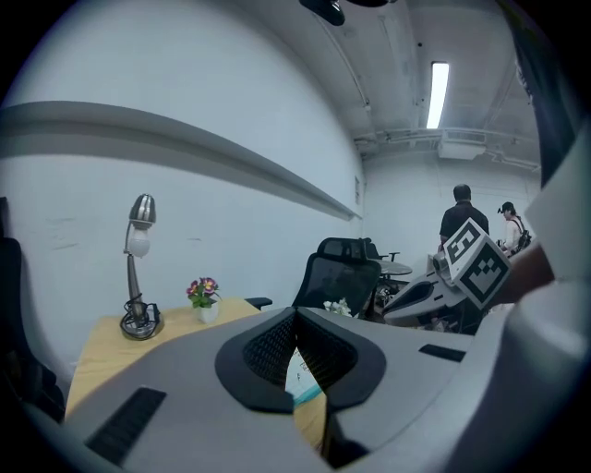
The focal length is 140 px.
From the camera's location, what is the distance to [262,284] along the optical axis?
1.025 metres

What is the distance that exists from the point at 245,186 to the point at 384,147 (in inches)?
146.02

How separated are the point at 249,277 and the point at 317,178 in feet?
3.552

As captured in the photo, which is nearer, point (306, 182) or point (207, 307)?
point (207, 307)

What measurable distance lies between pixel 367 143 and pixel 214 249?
3517mm

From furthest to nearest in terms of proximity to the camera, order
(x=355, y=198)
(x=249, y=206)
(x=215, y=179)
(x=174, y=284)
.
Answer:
(x=355, y=198), (x=249, y=206), (x=215, y=179), (x=174, y=284)

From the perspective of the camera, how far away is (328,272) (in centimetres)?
94.7

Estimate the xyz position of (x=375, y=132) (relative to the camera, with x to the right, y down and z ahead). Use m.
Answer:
(1.618, -2.106, 2.177)

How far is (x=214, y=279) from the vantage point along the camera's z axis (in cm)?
73.0

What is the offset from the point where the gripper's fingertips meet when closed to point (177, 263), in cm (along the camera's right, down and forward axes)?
(-58.7, 7.8, 45.6)

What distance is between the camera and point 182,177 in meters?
0.553

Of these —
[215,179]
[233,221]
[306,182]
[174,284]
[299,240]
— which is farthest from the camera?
[299,240]

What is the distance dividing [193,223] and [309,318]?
76.7 cm

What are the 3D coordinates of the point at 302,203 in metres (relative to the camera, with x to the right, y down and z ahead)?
(0.079, -0.343, 1.392)

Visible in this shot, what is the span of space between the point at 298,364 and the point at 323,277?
73.9 centimetres

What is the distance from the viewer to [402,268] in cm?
128.3

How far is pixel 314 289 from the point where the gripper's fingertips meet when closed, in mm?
872

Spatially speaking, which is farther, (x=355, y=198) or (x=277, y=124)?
(x=355, y=198)

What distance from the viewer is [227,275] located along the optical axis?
794mm

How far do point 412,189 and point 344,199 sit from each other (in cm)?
209.0

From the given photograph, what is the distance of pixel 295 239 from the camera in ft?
4.336

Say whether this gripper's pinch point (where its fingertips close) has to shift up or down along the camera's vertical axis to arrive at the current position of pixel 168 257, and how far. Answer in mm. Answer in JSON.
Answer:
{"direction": "down", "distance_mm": 42}

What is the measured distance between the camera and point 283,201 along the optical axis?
1168 mm

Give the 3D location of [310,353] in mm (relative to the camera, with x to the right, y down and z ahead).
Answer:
(11, 83, 82)

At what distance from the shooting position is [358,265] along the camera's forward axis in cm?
84.3

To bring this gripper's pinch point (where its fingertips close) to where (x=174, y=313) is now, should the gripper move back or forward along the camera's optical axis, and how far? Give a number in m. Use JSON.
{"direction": "forward", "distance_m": 0.277}

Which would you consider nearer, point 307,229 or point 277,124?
point 277,124
